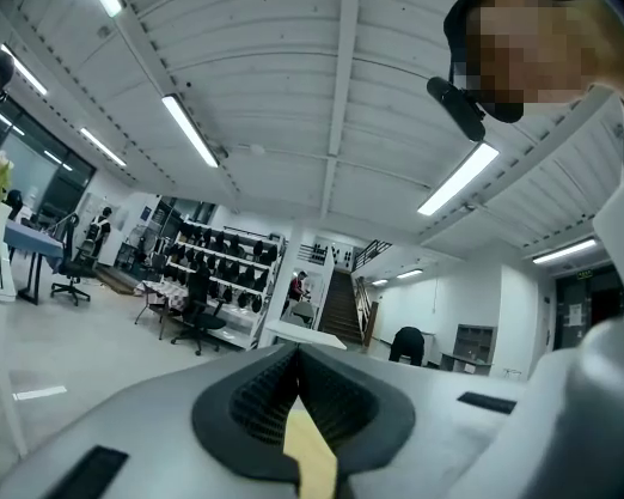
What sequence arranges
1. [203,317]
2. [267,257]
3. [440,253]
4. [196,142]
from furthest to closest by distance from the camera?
[440,253] → [267,257] → [203,317] → [196,142]

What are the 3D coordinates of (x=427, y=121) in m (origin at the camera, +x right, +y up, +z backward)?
(1.149, 1.255, -1.429)

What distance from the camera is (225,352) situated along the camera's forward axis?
224.6 cm

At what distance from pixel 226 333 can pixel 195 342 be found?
22.38 inches

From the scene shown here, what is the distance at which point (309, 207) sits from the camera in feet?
11.88

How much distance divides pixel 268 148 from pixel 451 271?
457.5 centimetres

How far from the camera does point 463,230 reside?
2.74 meters

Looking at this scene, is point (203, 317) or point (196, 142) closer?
point (196, 142)

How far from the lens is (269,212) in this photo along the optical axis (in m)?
3.65

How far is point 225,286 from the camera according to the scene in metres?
2.75

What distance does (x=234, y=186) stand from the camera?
3.45m

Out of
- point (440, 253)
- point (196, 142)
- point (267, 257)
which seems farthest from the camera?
point (440, 253)

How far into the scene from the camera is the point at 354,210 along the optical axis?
3329 millimetres

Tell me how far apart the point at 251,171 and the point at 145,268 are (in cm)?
400.9

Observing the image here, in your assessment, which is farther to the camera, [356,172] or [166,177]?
[166,177]

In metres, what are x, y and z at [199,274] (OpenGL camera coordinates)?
(-1.659, -0.365, -2.351)

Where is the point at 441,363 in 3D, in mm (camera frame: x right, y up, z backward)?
(2577, -2173, -2786)

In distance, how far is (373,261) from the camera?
15.514ft

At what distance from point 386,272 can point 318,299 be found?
2.25m

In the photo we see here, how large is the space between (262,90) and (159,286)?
289.8cm

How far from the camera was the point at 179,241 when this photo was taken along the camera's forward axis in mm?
2878

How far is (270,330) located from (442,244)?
12.105 ft

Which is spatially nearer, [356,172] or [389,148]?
[389,148]
